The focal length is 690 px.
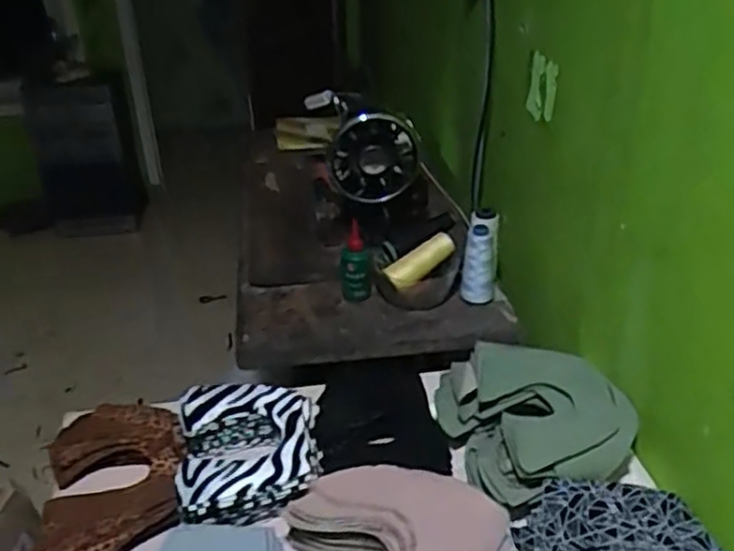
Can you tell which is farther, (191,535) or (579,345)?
(579,345)

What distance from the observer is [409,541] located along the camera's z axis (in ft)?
1.92

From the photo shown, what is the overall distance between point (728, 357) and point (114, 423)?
602 mm

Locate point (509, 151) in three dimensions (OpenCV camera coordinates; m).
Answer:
(0.223, -0.194, 1.084)

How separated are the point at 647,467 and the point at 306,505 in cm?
35.1

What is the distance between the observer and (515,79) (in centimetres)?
98.9

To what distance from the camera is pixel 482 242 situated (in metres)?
0.93

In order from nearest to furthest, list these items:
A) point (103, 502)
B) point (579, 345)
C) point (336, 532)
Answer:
point (336, 532) → point (103, 502) → point (579, 345)

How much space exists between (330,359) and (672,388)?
41.7 centimetres

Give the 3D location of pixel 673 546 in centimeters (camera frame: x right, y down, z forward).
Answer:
(26.5, 23.5, 60.1)

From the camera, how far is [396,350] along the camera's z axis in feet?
3.04

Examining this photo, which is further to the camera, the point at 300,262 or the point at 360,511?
the point at 300,262

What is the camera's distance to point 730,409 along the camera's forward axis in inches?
22.51

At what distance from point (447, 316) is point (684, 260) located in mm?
379

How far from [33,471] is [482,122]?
1.37 meters

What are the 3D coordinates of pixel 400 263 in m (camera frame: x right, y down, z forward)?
(0.046, -0.016, 0.963)

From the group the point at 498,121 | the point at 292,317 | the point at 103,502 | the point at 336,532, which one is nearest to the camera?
the point at 336,532

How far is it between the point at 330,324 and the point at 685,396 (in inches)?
18.94

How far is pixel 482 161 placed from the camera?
1129 millimetres

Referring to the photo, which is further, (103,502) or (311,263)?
(311,263)

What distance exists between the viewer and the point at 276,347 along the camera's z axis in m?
0.91

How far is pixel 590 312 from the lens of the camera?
836 millimetres

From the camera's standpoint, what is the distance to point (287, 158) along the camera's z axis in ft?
4.60
